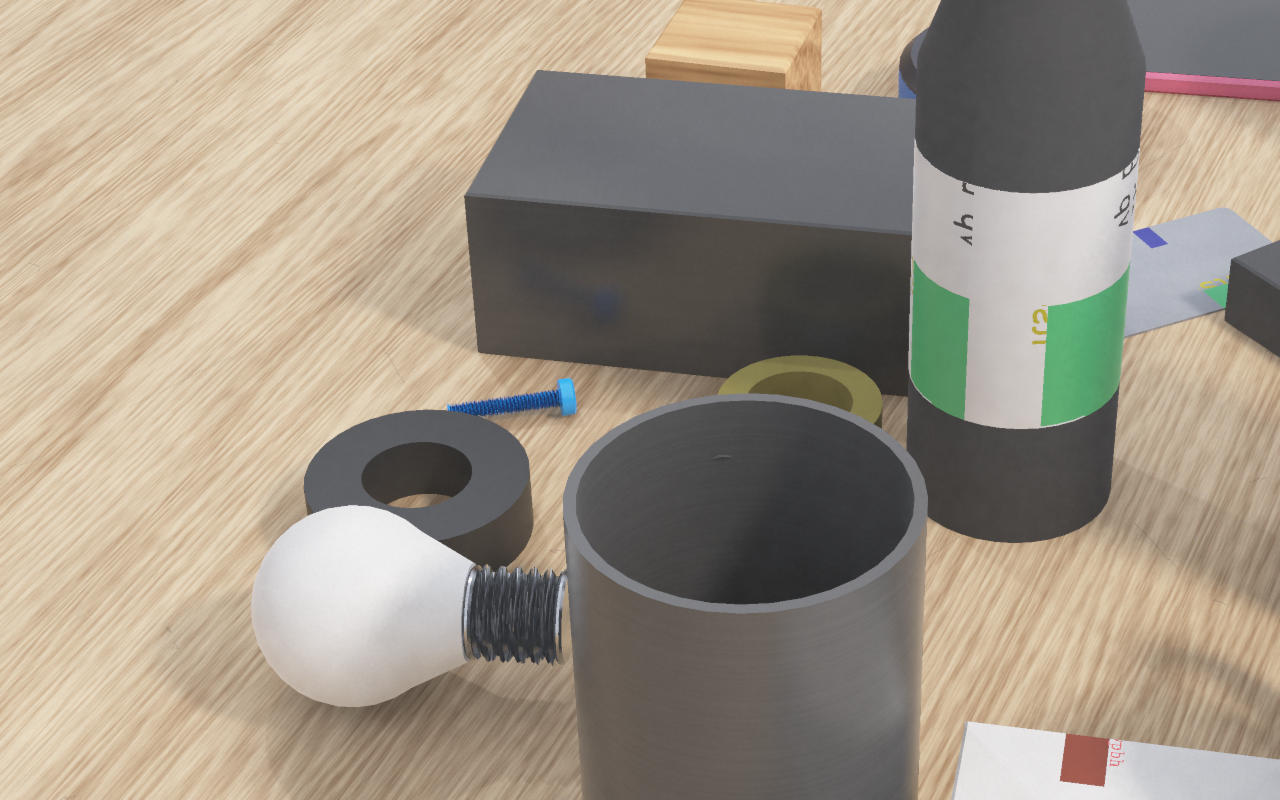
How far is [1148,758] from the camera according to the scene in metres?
0.593

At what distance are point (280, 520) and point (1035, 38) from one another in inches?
10.37

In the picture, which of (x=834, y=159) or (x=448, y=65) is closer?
(x=834, y=159)

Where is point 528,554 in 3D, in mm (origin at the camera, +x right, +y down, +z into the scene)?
(-32, 44, 730)

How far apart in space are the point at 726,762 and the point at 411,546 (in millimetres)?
127

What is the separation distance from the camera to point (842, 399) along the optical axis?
76.5 cm

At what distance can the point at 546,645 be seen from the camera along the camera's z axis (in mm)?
657

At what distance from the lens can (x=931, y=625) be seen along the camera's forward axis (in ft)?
2.287

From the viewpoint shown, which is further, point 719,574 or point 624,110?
point 624,110

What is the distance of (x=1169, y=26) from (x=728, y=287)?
0.919ft

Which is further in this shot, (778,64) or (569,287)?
(778,64)

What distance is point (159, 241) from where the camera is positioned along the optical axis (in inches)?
34.73

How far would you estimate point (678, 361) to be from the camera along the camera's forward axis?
2.623 ft

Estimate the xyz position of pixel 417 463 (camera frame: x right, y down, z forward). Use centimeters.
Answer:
(-6.6, 1.9, 74.9)

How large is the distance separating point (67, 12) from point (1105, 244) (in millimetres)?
519

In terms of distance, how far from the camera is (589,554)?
56.3 cm

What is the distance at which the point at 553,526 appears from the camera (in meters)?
0.740
